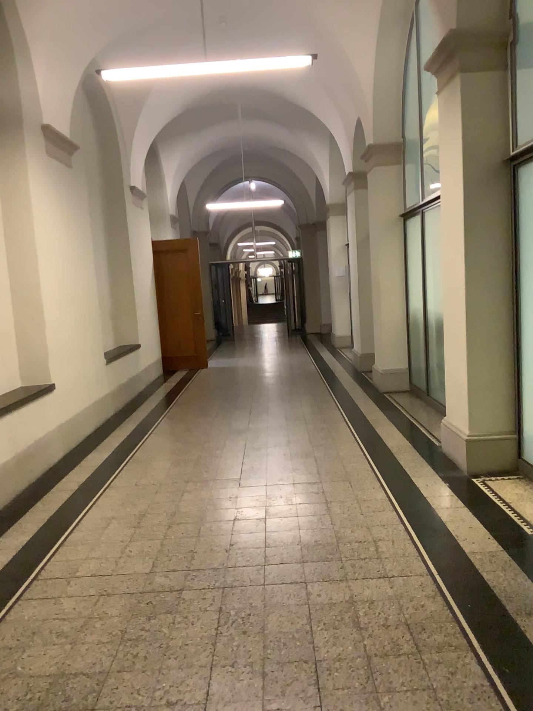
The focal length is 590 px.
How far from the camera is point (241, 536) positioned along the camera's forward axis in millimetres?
3416

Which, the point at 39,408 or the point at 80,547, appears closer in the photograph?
the point at 80,547

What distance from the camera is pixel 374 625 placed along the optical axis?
247cm

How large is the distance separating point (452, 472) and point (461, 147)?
2.31 metres

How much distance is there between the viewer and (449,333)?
14.6 ft

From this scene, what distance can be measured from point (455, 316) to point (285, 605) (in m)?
2.53

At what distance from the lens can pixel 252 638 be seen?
2.43 m

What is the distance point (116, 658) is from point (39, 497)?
6.95 ft

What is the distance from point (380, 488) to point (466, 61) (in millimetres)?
2956

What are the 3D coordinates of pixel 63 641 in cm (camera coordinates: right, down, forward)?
(-86, 122, 250)

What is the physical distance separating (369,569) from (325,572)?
0.73ft

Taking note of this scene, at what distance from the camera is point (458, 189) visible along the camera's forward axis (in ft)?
13.5

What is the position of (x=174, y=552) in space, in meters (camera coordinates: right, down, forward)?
(-0.51, 1.10, 3.26)

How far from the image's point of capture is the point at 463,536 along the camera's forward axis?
3.22 meters

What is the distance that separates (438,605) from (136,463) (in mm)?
3003

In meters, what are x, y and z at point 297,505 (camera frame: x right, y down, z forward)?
(0.19, 0.99, 3.84)

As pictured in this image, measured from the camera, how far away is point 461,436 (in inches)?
167

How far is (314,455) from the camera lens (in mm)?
4871

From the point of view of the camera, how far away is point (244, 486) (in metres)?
4.26
